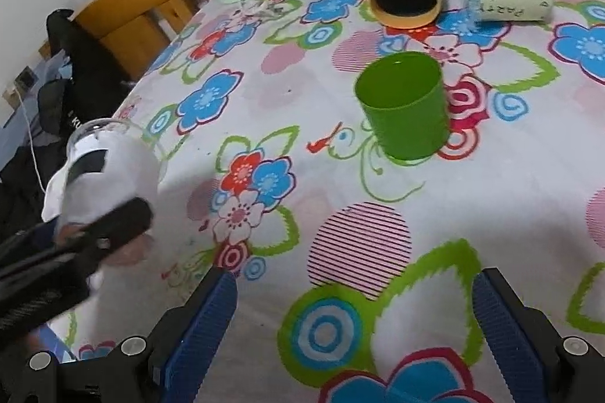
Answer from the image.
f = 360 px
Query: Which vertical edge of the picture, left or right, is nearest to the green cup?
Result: right
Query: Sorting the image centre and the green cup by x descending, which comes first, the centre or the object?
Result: the object
